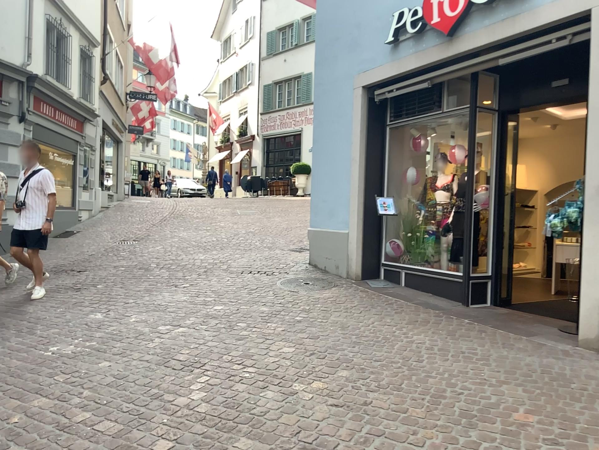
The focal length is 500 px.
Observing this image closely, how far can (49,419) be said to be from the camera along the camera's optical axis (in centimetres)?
285

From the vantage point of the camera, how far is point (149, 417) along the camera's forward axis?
285cm

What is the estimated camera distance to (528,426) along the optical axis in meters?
2.59

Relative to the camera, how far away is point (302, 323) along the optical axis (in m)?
4.65

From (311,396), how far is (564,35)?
356 centimetres

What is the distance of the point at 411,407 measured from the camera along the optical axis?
285 cm

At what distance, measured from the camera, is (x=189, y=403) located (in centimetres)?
300

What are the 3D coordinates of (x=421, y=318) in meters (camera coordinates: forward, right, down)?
(4.86, 1.23, 0.91)

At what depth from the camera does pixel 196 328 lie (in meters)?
4.55

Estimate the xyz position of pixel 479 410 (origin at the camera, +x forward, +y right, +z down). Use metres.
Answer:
(2.80, 1.04, 1.04)

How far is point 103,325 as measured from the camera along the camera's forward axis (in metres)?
4.74

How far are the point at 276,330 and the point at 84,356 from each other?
158 centimetres

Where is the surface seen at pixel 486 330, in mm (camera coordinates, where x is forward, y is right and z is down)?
(4445, 1716, 939)

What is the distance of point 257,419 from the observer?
9.04ft
